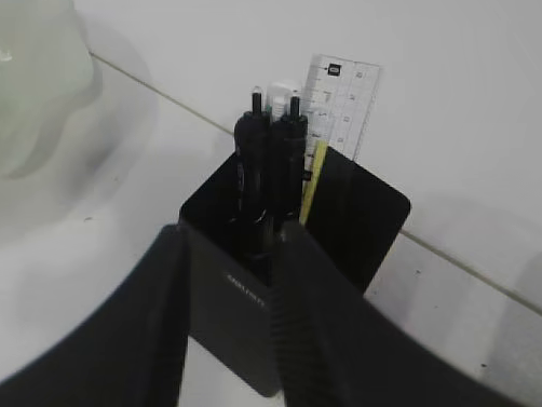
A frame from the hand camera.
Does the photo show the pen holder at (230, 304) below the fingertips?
Yes.
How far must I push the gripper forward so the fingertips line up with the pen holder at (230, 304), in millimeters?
The forward distance from the fingertips along the gripper's axis to the pen holder at (230, 304) is 74 mm.
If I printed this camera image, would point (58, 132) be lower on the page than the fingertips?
No.
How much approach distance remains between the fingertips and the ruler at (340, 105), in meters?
In the pointing direction, the distance still to close between the jaws and the ruler at (340, 105) is 0.110 m.
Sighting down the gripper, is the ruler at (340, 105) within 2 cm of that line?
No.
